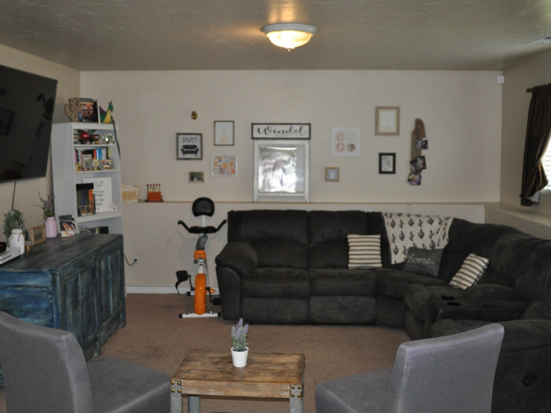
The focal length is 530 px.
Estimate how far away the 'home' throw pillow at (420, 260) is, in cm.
526.2
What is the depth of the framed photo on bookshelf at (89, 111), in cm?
537.5
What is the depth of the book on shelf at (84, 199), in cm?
532.0
